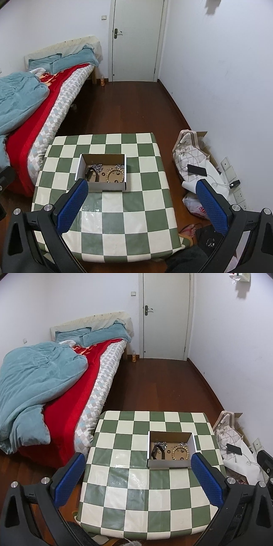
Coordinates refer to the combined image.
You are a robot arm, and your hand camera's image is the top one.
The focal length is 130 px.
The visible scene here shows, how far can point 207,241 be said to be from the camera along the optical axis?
1.802ft

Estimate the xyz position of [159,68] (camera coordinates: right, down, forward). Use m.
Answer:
(0.417, -1.275, 2.170)

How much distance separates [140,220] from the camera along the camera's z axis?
37.0 cm

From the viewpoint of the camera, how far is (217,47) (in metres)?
0.700

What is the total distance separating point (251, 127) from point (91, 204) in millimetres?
892

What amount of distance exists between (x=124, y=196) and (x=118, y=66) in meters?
2.222

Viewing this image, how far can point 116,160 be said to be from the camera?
505 millimetres

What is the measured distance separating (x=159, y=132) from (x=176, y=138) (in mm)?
194

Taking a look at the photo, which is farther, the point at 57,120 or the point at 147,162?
the point at 57,120

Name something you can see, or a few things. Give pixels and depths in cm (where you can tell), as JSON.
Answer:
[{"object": "phone", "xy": [197, 170], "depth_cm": 78.8}, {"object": "bracelet", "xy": [115, 175]}]

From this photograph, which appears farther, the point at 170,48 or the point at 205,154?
the point at 170,48

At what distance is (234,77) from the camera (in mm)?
617

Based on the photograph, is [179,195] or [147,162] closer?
[147,162]

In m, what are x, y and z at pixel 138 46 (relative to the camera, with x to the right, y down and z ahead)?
(0.021, -1.543, 1.836)

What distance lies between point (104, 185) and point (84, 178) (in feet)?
0.370

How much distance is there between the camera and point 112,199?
1.379ft

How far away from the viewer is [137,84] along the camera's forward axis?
87.15 inches

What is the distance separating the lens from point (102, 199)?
1.366 feet
